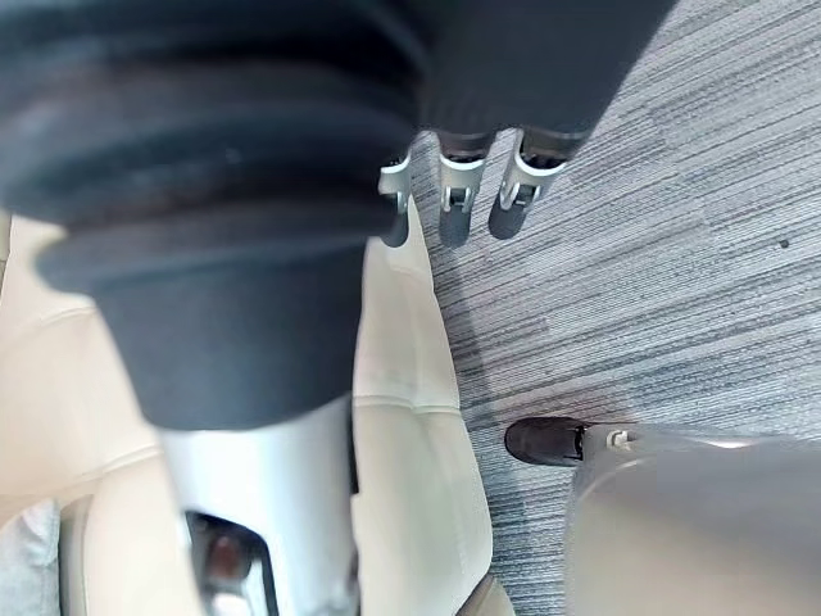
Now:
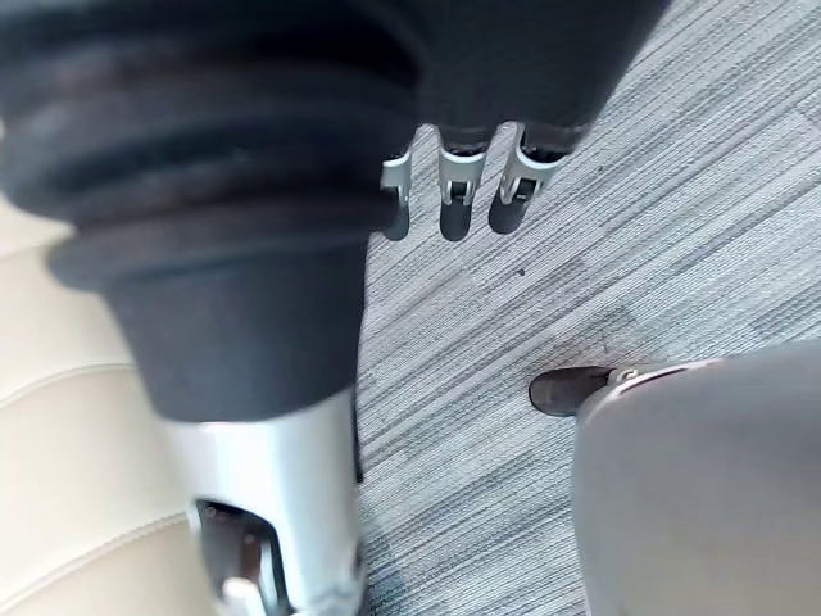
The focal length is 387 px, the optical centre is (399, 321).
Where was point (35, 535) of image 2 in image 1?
hidden
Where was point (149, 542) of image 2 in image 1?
[377, 422]
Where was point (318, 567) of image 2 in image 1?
on the gripper
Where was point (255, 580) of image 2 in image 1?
moved
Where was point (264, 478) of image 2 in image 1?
moved
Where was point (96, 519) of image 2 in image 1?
hidden
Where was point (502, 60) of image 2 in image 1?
on the gripper
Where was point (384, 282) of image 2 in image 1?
[590, 220]
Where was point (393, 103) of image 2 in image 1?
on the gripper
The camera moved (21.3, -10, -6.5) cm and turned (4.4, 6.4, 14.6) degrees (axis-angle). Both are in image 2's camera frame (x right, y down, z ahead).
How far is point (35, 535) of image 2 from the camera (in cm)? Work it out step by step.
In image 1: hidden, so can't triangulate
Estimated depth ≈ 38.1 cm
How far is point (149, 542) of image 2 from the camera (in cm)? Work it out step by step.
In image 1: (377, 422)
Lens distortion: small
Without the rotation = (377, 422) rotated by (-4.4, -6.4, -14.6) degrees = (364, 463)
Shift in x = 364 − 149 = 215 px
Pixels from centre = 364 − 399 = -35 px
Depth = (focal length × move right − pixels from centre × move ahead) / shift = (387 × 21.3 − (-35) × (-6.5)) / 215 = (8243.1 − 227.5) / 215 = 8015.6 / 215 = 37.3 cm
